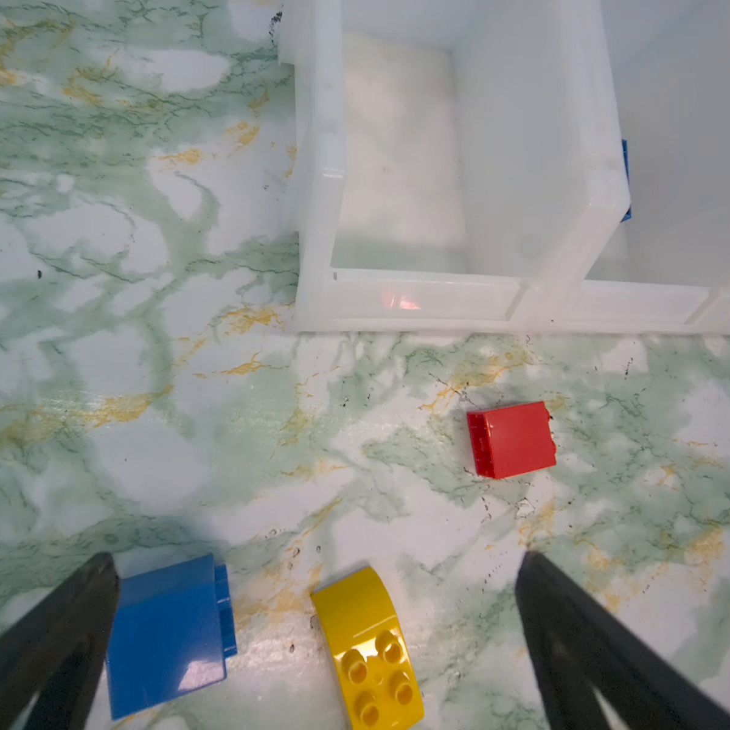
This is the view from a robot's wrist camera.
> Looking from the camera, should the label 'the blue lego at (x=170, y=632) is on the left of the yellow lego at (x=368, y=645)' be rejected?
no
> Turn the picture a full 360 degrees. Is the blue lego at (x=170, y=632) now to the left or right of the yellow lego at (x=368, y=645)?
left
